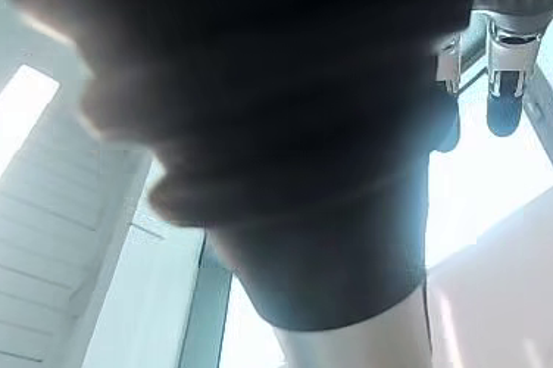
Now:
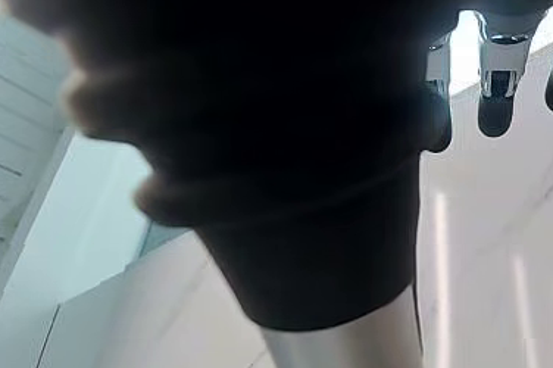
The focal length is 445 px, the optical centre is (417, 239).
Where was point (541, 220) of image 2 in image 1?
out of view
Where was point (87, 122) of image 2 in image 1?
on the gripper
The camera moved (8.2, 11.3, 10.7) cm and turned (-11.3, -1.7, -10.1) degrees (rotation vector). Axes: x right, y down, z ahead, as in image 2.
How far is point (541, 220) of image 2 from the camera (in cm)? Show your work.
Match in image 1: out of view, so can't triangulate
Depth by eye ≈ 65.0 cm
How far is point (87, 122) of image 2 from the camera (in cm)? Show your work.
Match in image 1: it moves with the camera, so can't triangulate
Depth by eye ≈ 4.8 cm
